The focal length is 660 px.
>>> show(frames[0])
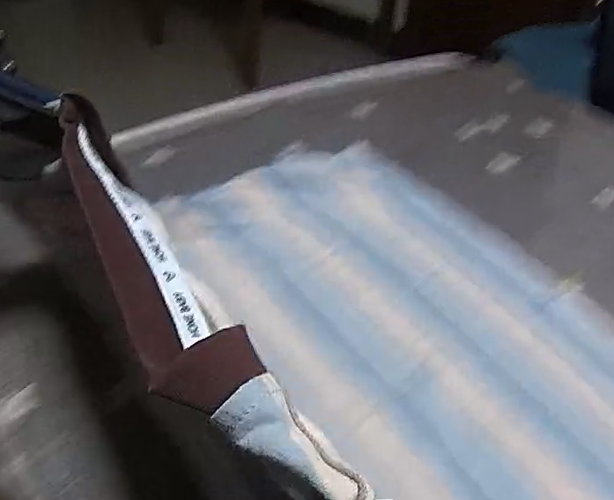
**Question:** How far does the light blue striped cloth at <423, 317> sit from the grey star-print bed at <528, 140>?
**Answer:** ~0.34 meters

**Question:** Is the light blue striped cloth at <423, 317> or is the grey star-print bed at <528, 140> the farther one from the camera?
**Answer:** That's the grey star-print bed.

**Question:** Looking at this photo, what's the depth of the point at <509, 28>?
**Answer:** It's roughly 2.55 meters from the lens.

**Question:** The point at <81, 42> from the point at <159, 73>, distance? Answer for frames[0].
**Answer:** 0.66 meters or so.

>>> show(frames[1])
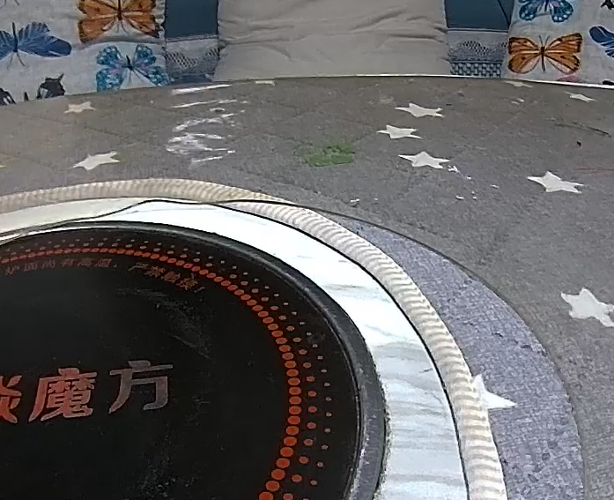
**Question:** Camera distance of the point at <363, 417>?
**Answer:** I'd estimate 0.19 meters.

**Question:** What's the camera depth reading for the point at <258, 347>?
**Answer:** Its depth is about 0.22 meters.

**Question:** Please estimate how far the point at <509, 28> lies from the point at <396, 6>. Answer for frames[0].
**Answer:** Around 0.48 meters, point to point.

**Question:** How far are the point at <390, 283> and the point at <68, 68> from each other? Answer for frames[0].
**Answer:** About 2.57 meters.

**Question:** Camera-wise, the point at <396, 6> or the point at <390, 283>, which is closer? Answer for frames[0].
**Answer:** The point at <390, 283>.

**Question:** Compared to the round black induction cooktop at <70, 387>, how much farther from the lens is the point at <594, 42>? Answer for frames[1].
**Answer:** by 1.44 meters

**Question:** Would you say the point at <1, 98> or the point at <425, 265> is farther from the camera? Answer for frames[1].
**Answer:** The point at <1, 98> is the more distant one.

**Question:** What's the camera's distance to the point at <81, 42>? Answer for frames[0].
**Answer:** About 2.88 meters from the camera.

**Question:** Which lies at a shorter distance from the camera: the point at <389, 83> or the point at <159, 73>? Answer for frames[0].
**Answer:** It looks like the point at <389, 83> is nearer.

